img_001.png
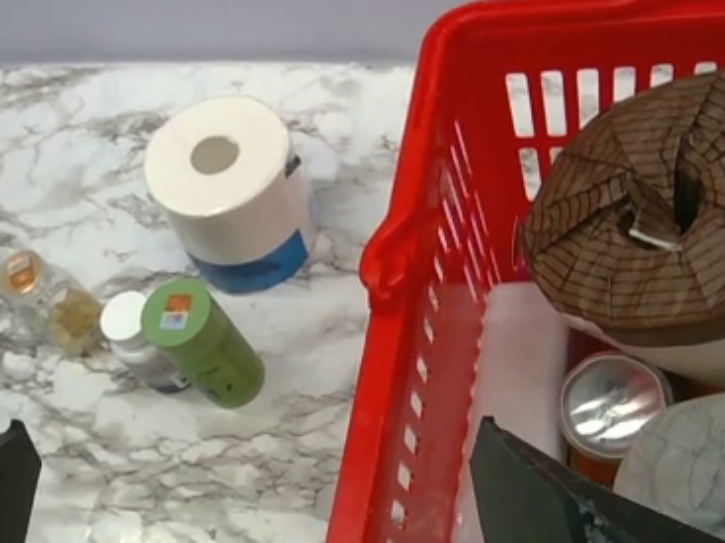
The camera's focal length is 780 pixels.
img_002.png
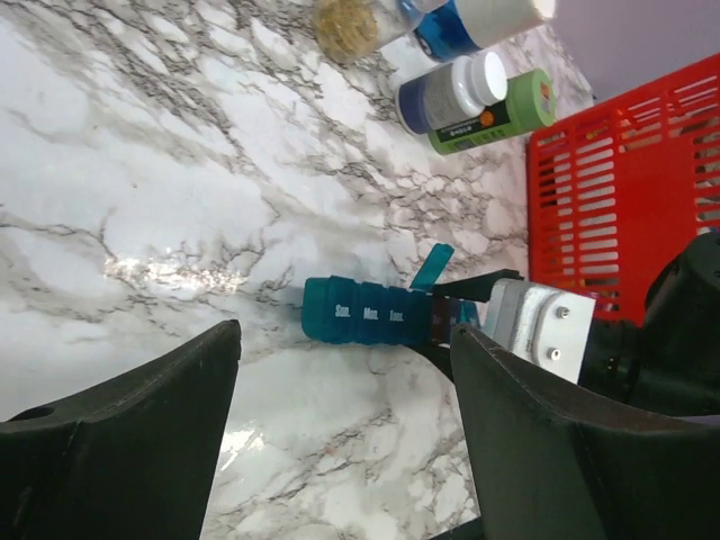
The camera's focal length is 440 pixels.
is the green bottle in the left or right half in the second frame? right
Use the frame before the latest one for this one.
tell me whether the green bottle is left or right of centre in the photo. left
